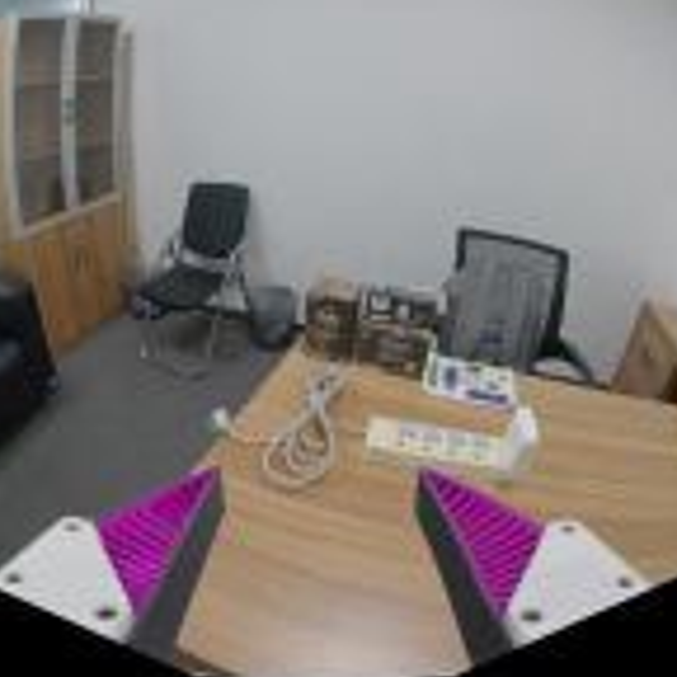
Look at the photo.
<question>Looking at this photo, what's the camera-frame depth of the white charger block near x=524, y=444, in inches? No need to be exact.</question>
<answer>21</answer>
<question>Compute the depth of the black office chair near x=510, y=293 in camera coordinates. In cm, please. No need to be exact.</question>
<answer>119</answer>
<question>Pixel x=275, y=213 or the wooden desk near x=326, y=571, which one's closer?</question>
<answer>wooden desk near x=326, y=571</answer>
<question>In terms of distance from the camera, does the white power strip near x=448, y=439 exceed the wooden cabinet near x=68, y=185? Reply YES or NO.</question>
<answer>NO</answer>
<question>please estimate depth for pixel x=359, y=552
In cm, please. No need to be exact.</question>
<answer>48</answer>
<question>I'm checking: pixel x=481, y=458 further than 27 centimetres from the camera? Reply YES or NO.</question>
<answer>YES</answer>
